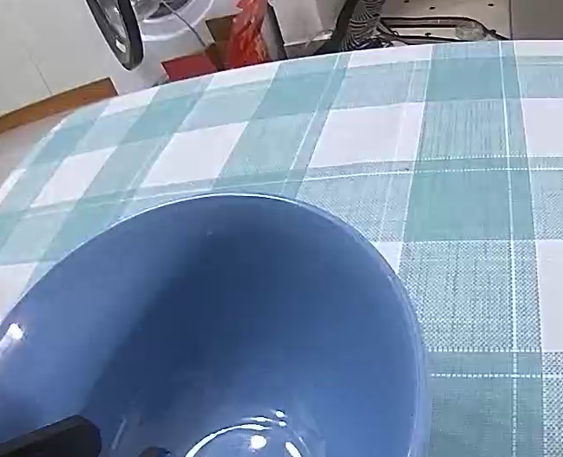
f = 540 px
Q: What's the distance between point (141,431) and point (387,208), in centimeters?
A: 19.5 cm.
Q: How far away from the viewer does point (387,208) sit, in centimeters?
A: 32.3 cm.
Q: I'm trying to tell which is farther from the camera, point (73,88) or point (220,357).
A: Point (73,88).
